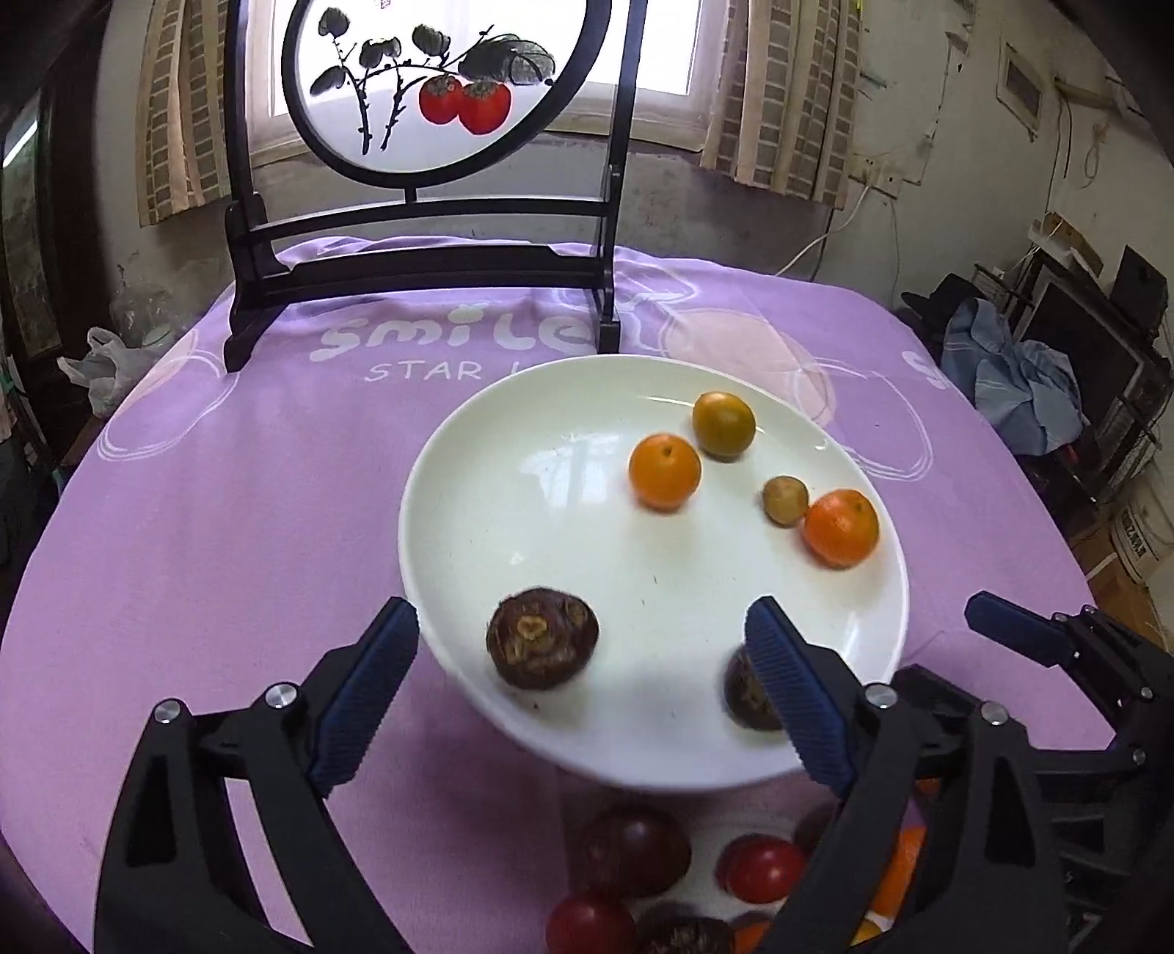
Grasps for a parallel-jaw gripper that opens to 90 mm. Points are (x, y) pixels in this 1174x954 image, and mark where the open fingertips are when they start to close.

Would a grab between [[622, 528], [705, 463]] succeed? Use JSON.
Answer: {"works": true}

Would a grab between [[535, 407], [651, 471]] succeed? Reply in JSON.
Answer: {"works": false, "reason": "finger_hits_object"}

